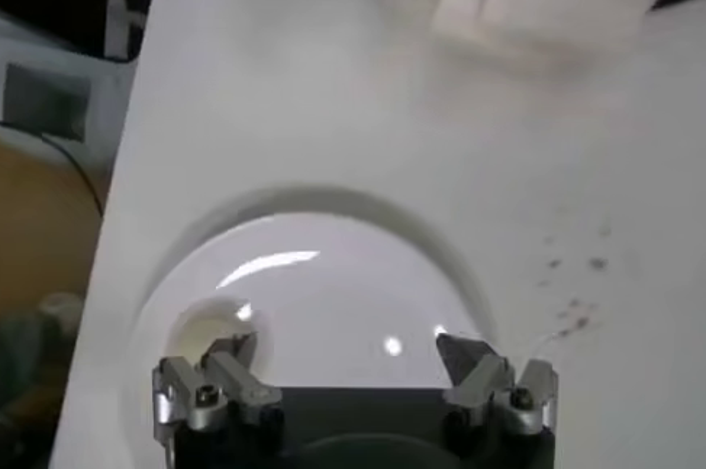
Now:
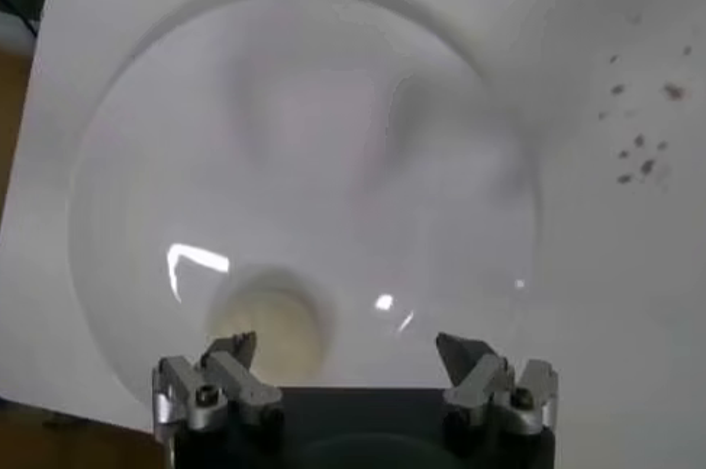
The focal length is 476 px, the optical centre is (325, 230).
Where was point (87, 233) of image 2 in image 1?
[137, 393]
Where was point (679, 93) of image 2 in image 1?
[605, 262]
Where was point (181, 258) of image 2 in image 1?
hidden
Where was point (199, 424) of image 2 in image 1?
on the gripper
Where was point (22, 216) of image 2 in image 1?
[84, 375]
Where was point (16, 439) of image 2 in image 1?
out of view
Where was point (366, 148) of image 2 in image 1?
[355, 317]
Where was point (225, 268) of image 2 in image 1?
hidden
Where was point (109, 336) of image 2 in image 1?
out of view
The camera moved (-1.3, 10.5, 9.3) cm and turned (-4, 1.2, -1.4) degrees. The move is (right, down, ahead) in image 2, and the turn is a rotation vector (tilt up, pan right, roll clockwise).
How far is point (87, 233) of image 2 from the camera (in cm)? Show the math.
In image 1: (137, 393)
Lens distortion: small
Without the rotation = (137, 393) rotated by (4, -1.2, 1.4) degrees = (126, 353)
Disparity in y = 353 - 233 = 120 px
Pixels from centre = 353 - 230 = 123 px
Depth = (focal length · move down - pixels from centre · move ahead) / disparity = (476 · 10.5 - 123 · 9.3) / 120 = (4998 - 1143.9) / 120 = 3854.1 / 120 = 32.1 cm
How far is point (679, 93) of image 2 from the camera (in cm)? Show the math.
In image 1: (605, 262)
Lens distortion: small
Without the rotation = (605, 262) rotated by (4, -1.2, 1.4) degrees = (591, 235)
Disparity in y = 235 - 93 = 142 px
Pixels from centre = 235 - 230 = 5 px
Depth = (focal length · move down - pixels from centre · move ahead) / disparity = (476 · 10.5 - 5 · 9.3) / 142 = (4998 - 46.5) / 142 = 4951.5 / 142 = 34.9 cm
